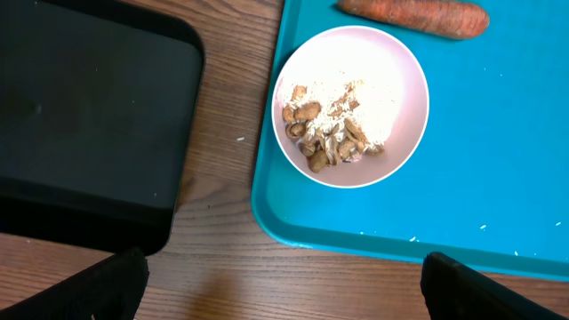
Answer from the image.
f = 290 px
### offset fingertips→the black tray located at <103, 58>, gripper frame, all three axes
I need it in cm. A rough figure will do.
left: 15cm / up: 4cm / forward: 17cm

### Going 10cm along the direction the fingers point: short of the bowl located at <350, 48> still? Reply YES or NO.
YES

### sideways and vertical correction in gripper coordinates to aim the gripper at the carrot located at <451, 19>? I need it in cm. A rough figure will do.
right: 13cm / up: 7cm

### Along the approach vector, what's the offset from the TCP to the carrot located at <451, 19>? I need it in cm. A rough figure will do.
18cm

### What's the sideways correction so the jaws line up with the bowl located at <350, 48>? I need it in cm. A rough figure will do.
right: 5cm

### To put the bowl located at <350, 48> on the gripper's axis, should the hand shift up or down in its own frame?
up

